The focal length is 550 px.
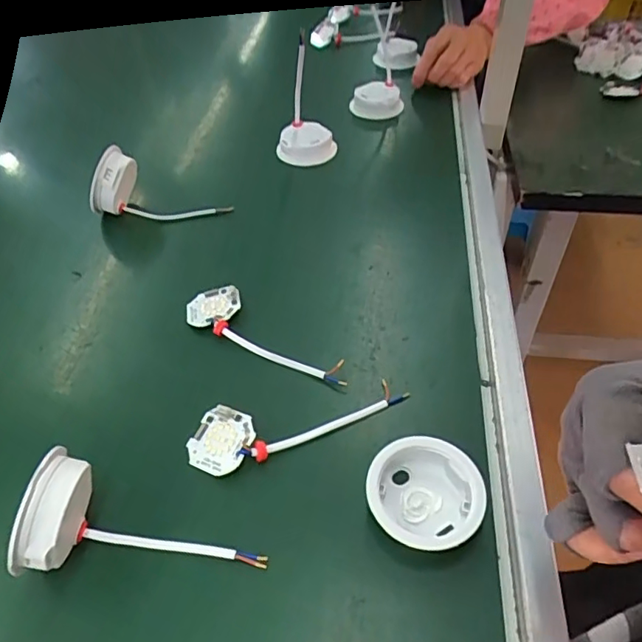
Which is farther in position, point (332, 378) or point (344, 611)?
point (332, 378)

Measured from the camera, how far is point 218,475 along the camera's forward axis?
1.238 feet

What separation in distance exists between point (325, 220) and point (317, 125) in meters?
0.14

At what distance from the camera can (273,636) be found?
0.31 metres

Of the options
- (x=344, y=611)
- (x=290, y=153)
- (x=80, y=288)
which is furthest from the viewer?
(x=290, y=153)

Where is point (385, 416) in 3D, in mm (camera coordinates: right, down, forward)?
(48, 70, 404)

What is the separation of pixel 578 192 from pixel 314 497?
20.26 inches

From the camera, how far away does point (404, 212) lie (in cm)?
58.1

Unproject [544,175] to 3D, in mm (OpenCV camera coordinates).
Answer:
(303, -198, 745)

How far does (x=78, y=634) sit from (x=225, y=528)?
9.8 cm

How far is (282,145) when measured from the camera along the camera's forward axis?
2.160ft

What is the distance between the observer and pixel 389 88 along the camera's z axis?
2.377 feet

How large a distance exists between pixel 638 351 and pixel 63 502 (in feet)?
4.63

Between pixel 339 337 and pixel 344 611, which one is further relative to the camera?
pixel 339 337

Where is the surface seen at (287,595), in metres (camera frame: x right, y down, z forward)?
(-0.020, 0.163, 0.327)

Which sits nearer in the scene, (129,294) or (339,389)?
(339,389)

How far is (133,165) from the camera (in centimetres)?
57.6

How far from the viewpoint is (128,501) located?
0.37 m

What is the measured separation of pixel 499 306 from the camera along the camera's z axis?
465 mm

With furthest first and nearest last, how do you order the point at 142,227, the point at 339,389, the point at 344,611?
the point at 142,227 → the point at 339,389 → the point at 344,611

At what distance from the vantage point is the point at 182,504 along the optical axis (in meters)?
0.37

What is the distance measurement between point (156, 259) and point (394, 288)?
24.5 cm

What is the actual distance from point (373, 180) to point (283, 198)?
0.10 metres
